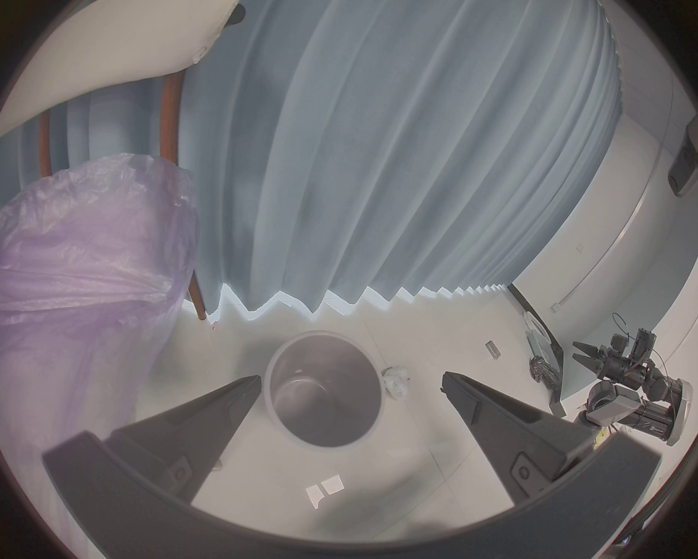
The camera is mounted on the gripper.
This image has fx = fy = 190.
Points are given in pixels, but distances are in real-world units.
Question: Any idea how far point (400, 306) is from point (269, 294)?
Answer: 62 centimeters

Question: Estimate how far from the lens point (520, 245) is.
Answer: Somewhere near 116 centimeters.

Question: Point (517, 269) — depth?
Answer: Approximately 162 centimeters.

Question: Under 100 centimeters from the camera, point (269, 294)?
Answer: Yes

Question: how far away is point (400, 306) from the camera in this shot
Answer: Its depth is about 94 centimeters.

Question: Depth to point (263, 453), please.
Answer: Depth: 34 centimeters.

